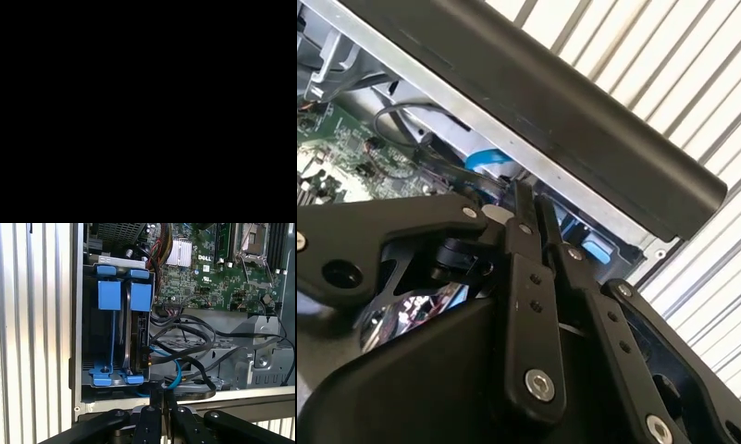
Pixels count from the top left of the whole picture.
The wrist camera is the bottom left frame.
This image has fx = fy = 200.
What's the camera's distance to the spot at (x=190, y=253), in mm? About 338 mm.
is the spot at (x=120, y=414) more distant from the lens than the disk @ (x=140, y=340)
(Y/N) N.
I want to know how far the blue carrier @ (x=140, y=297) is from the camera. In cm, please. About 18.8 cm.
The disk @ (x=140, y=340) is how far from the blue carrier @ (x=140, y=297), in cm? About 4.4 cm.
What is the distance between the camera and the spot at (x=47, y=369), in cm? About 31.5 cm.
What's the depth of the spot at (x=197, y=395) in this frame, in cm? About 19.8 cm.
